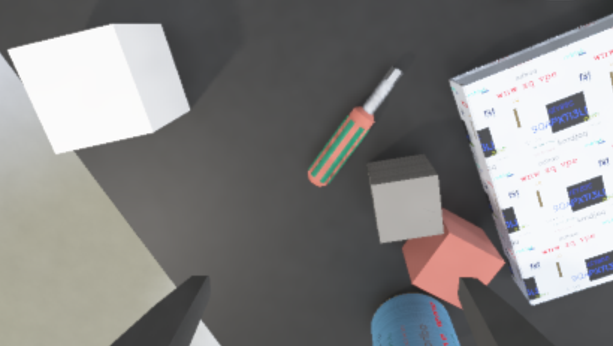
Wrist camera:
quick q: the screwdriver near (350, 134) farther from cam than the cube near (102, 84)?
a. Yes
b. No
a.

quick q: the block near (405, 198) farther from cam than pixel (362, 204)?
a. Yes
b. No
b.

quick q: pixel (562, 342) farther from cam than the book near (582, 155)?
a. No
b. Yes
b.

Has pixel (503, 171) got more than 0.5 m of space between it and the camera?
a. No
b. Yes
a.

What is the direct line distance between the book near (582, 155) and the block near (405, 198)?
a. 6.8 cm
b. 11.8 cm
b.

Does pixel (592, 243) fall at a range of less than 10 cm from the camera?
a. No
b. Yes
a.

